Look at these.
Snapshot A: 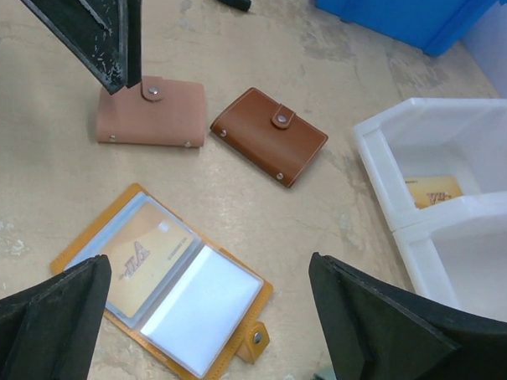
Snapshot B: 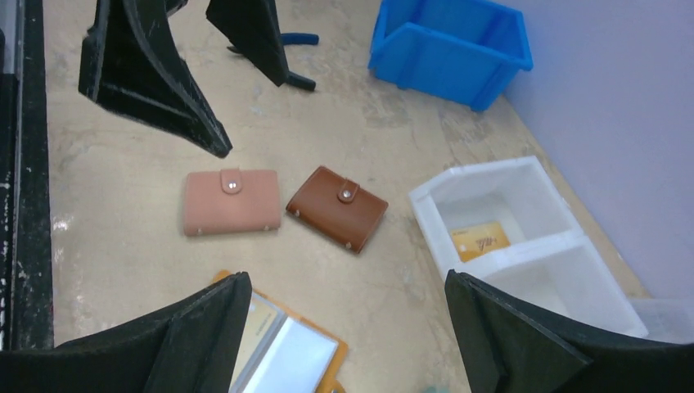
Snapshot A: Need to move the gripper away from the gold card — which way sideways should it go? Right
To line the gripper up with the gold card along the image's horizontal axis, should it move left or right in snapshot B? Right
